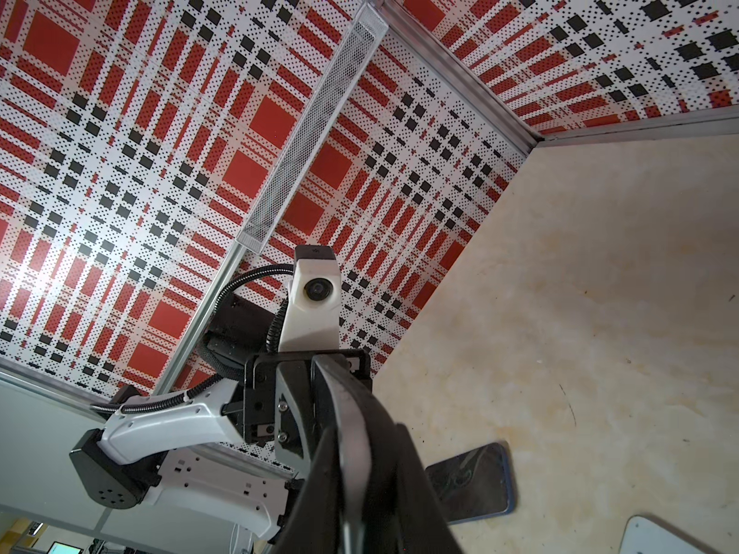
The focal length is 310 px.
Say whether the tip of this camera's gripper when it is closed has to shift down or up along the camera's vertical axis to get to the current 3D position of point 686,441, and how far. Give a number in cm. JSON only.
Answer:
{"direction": "down", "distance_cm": 7.9}

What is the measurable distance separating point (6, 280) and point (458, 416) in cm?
92.4

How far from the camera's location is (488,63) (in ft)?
1.896

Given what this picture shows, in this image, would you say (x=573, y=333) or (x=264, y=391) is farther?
(x=573, y=333)

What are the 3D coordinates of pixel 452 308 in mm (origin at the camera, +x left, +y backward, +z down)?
(-167, -632, 58)

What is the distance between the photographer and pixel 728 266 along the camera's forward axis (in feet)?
0.984

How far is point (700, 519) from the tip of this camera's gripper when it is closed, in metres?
0.316

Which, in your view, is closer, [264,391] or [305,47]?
[264,391]

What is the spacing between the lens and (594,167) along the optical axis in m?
0.495

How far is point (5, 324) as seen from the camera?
25.50 inches

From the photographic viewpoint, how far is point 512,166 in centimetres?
73.7

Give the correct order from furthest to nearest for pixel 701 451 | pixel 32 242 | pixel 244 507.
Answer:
pixel 32 242, pixel 244 507, pixel 701 451

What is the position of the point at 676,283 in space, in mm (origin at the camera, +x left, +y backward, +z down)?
(-314, -329, 6)

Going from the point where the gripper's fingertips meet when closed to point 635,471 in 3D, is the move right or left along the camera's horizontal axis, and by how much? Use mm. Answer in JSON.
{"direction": "right", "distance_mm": 240}

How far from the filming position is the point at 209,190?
2.095ft

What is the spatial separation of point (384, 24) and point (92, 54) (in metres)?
0.529

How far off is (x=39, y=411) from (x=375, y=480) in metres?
1.035

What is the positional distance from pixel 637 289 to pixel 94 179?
90.1 cm

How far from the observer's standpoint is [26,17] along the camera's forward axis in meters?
0.508

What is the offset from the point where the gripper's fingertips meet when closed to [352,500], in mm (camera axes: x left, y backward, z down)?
(0, 27, -3)

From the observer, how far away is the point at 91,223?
0.618 meters

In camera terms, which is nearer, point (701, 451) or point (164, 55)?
point (701, 451)

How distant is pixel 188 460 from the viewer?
467mm

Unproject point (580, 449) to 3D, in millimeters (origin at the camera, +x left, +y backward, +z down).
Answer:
(-216, -329, 166)

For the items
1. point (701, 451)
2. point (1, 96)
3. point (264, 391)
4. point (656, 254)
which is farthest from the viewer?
point (1, 96)

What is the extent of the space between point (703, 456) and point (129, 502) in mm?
608

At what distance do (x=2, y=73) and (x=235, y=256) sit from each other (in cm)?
48.8
